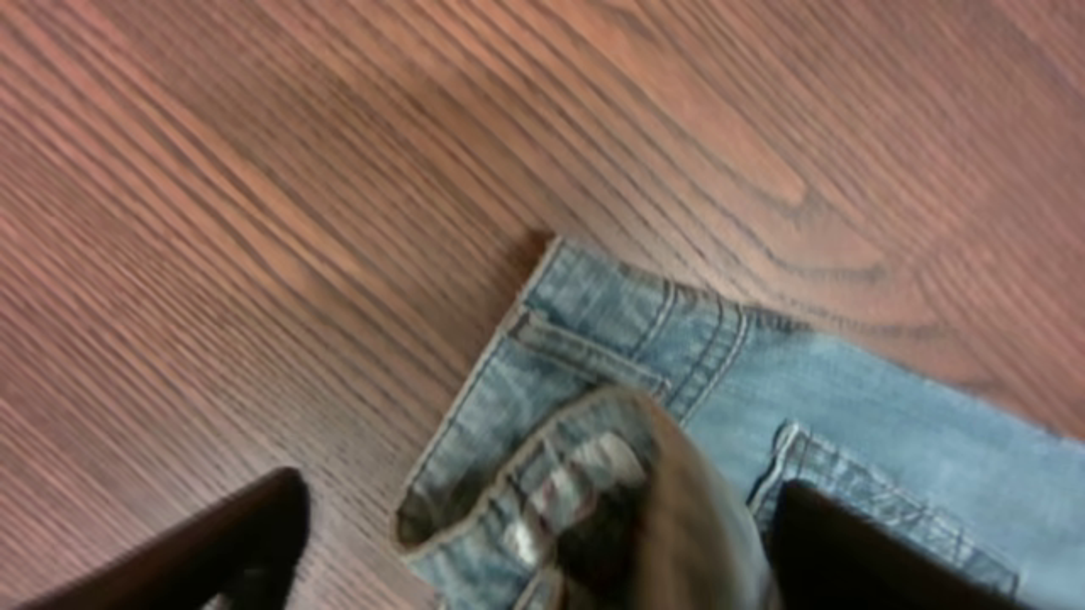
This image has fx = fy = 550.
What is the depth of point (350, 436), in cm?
18.6
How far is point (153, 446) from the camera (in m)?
0.183
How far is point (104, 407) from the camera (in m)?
0.181
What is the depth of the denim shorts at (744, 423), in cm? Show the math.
True size ≈ 20.8 cm
Edge pixels: (443, 423), (1024, 423)
Size in pixels = 1024 - 443 = 581 px
Depth = focal length * true size / size in pixels = 550 * 20.8 / 581 = 19.7 cm
